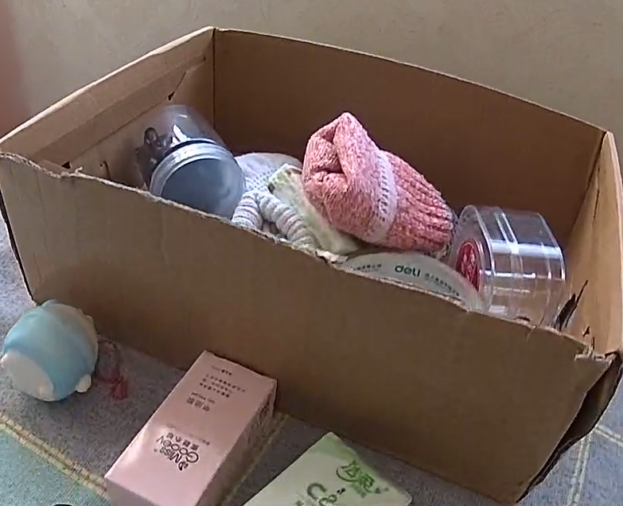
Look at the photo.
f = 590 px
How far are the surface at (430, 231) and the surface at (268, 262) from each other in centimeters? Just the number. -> 12.9
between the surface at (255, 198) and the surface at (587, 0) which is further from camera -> surface at (587, 0)
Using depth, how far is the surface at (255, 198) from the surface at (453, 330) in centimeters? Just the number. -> 14.3
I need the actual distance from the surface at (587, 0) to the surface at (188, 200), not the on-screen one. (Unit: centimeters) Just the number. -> 48.3
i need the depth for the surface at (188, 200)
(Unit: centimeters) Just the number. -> 32.3
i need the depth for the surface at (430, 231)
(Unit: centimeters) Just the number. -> 31.6
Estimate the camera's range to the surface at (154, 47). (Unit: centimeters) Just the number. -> 78.9
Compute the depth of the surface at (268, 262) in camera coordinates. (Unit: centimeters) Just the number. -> 21.6
